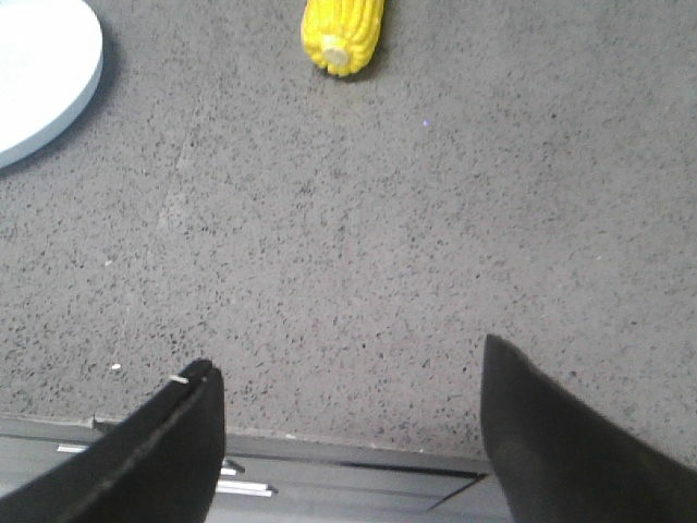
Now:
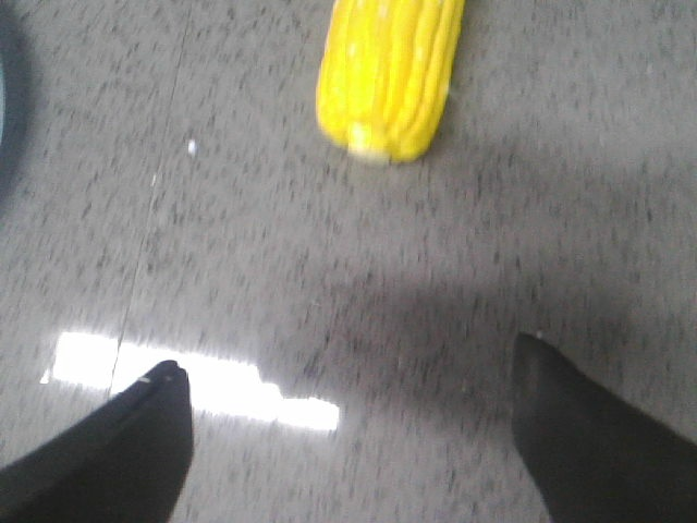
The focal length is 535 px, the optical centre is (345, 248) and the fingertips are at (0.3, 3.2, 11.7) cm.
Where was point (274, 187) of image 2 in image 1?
[276, 99]
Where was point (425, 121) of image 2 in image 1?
[366, 31]
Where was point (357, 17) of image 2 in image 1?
out of view
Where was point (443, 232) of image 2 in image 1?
[389, 113]
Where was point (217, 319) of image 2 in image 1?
[238, 168]
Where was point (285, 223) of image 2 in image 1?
[284, 116]
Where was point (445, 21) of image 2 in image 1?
out of view
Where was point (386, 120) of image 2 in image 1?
[342, 25]
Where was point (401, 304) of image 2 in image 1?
[365, 151]
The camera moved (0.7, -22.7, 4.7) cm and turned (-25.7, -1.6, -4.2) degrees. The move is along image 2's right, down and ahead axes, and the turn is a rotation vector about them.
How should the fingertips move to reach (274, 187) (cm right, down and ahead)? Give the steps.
In image 1: (276, 99)
Lens distortion: small
Without the rotation = (276, 99) rotated by (25.7, 1.6, 4.2) degrees = (299, -226)
Parallax in y = -226 − 187 = -413 px
Pixels from centre = -226 − 248 = -474 px
Depth = (focal length × move down − pixels from centre × move ahead) ÷ parallax = (535 × (-22.7) − (-474) × 4.7) ÷ (-413) = (-12144.5 − (-2227.8)) ÷ (-413) = -9916.7 ÷ (-413) = 24.0 cm
Right of the camera = (x − centre x) × depth ÷ focal length = (274 − 345) × 24.0 ÷ 535 = -3.2 cm
Down from the camera = (y − centre y) × depth ÷ focal length = (187 − 248) × 24.0 ÷ 535 = -2.7 cm
Offset = (right, down, depth) − fingertips = (-3.2, -2.7, 24.0) − (0.3, 3.2, 11.7) = (-3.5, -5.9, 12.3) cm
Between the fingers? no
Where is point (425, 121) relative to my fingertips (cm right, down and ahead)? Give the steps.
In image 1: (366, 31)
Lens distortion: small
Without the rotation = (366, 31) rotated by (25.7, 1.6, 4.2) degrees = (425, -338)
Parallax in y = -338 − 121 = -459 px
Pixels from centre = -338 − 248 = -586 px
Depth = (focal length × move down − pixels from centre × move ahead) ÷ parallax = (535 × (-22.7) − (-586) × 4.7) ÷ (-459) = (-12144.5 − (-2754.2)) ÷ (-459) = -9390.3 ÷ (-459) = 20.5 cm
Right of the camera = (x − centre x) × depth ÷ focal length = (425 − 345) × 20.5 ÷ 535 = 3.1 cm
Down from the camera = (y − centre y) × depth ÷ focal length = (121 − 248) × 20.5 ÷ 535 = -4.9 cm
Offset = (right, down, depth) − fingertips = (3.1, -4.9, 20.5) − (0.3, 3.2, 11.7) = (2.8, -8.1, 8.8) cm
Between the fingers? no
